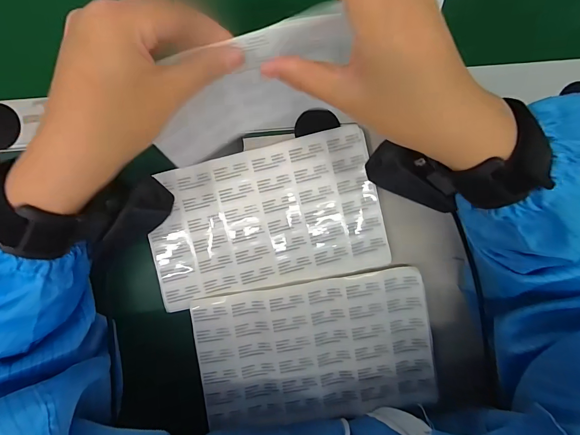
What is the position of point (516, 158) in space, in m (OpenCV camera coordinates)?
(0.110, -0.029, 0.174)

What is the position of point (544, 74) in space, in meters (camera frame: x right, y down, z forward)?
(0.285, -0.161, 0.403)

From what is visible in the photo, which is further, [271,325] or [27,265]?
[271,325]

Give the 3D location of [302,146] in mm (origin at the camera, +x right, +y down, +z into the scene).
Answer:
(10, -59, 284)

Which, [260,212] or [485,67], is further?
[485,67]

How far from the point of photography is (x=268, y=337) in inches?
11.23

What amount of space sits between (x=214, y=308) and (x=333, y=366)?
113 millimetres

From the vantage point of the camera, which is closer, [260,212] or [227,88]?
[227,88]

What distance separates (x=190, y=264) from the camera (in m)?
0.283

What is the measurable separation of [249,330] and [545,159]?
0.754ft

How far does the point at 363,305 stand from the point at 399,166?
5.05 inches

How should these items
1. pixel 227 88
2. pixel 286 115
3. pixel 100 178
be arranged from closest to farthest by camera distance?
pixel 100 178
pixel 227 88
pixel 286 115

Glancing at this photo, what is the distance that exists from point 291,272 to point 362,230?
7.1 cm

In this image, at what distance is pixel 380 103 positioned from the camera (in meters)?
0.167

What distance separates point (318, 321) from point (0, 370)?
0.221 metres

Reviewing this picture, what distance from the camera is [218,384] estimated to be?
286 millimetres

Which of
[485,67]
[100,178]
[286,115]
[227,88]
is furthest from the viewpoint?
[485,67]

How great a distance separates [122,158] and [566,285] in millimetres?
291

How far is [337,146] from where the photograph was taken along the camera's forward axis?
0.287 meters

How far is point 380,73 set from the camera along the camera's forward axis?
153 mm

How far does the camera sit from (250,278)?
0.288 metres

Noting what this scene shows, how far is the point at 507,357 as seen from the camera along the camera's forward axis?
0.837 ft

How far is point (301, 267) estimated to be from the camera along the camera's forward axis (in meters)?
0.292
